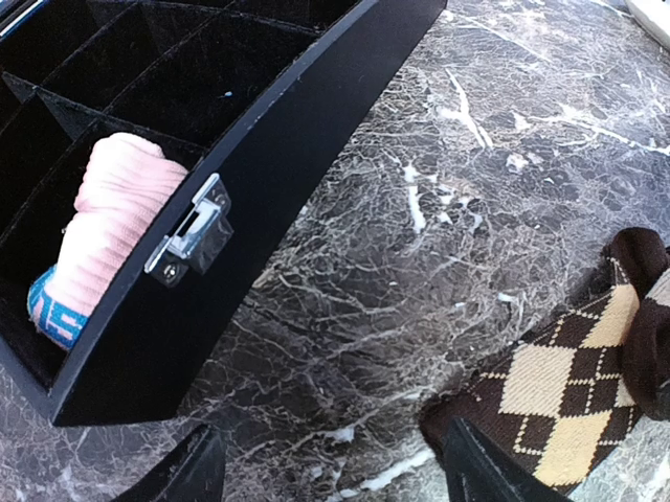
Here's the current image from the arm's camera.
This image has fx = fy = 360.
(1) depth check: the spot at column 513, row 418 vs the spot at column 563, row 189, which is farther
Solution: The spot at column 563, row 189 is farther.
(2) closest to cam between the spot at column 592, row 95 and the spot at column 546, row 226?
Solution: The spot at column 546, row 226 is closer to the camera.
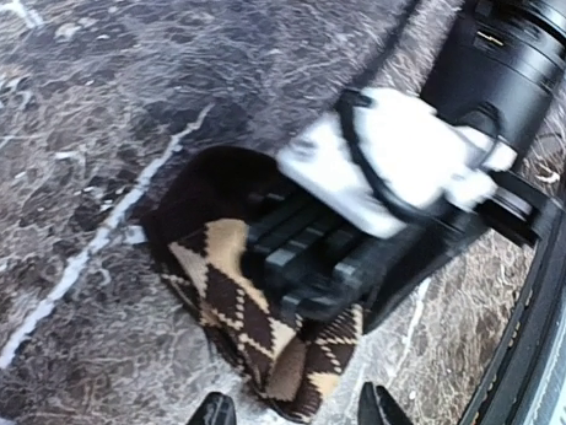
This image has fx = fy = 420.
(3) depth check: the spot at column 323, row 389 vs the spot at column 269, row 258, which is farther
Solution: The spot at column 323, row 389 is farther.
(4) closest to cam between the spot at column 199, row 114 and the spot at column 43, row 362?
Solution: The spot at column 43, row 362 is closer to the camera.
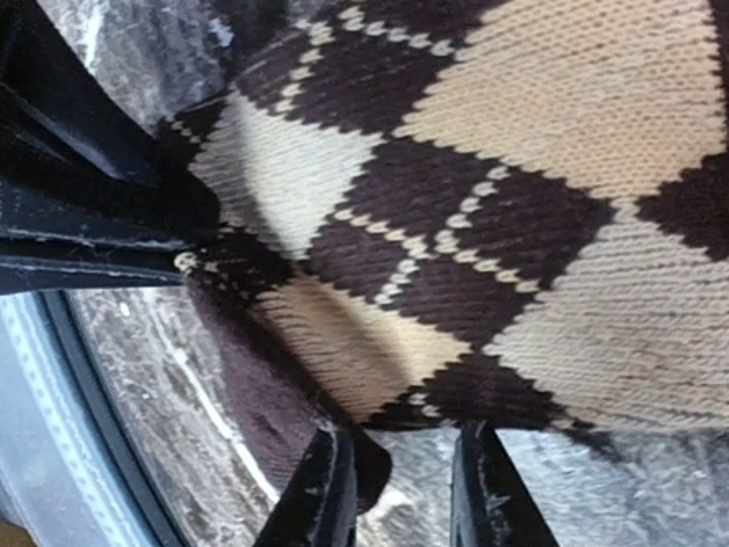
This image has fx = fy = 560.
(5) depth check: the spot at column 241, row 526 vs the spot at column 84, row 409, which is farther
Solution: The spot at column 84, row 409 is farther.
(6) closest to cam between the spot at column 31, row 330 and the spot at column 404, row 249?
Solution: The spot at column 404, row 249 is closer to the camera.
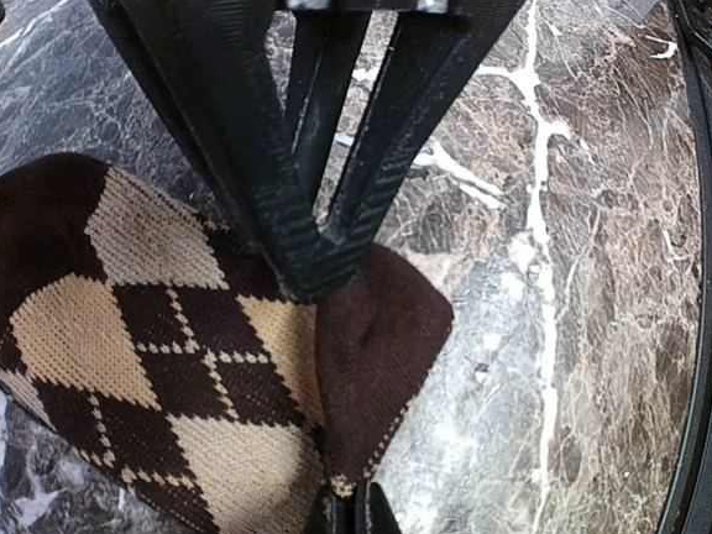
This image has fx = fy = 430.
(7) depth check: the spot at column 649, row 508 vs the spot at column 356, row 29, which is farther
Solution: The spot at column 649, row 508 is farther.
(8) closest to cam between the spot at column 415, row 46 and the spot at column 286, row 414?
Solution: The spot at column 415, row 46 is closer to the camera.
